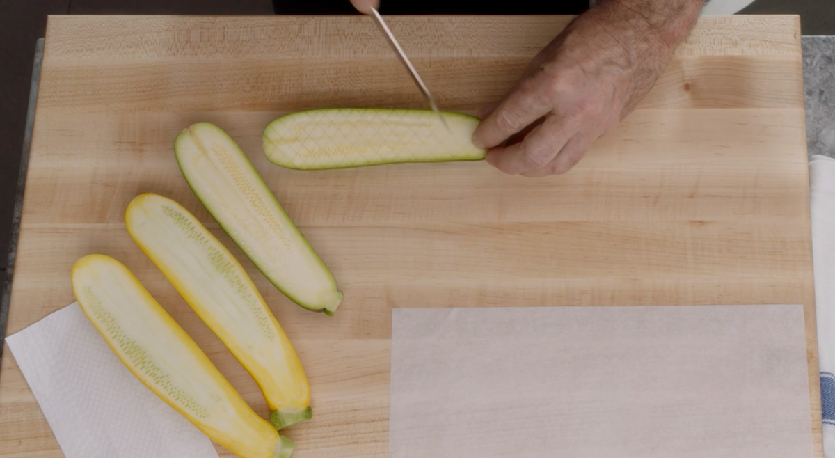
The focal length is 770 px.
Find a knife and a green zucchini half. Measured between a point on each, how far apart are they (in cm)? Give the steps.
Knife: at (408, 65), depth ≈ 60.0 cm
Green zucchini half: at (369, 138), depth ≈ 63.7 cm
Offset in the image plane ≈ 6.2 cm
Depth offset = 63.7 − 60.0 = 3.7 cm
Total distance = √(offset in the image plane² + depth offset²) = √(6.2² + 3.7²) = 7.2 cm
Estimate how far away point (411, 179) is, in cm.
65.5
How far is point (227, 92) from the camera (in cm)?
66.3
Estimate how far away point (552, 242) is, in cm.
64.9
